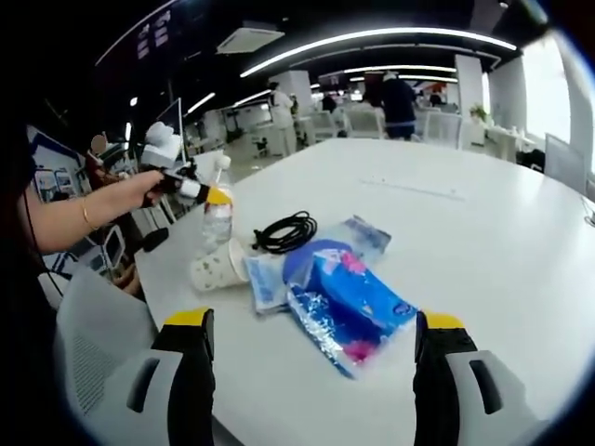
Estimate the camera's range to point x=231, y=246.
0.26 meters
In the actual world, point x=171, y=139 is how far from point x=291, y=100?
3.56 meters
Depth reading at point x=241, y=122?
4.51 meters
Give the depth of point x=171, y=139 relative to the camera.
0.24 meters
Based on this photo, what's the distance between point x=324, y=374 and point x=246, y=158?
4.64 meters
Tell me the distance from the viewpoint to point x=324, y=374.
0.16 meters
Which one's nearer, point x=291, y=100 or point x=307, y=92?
point x=291, y=100
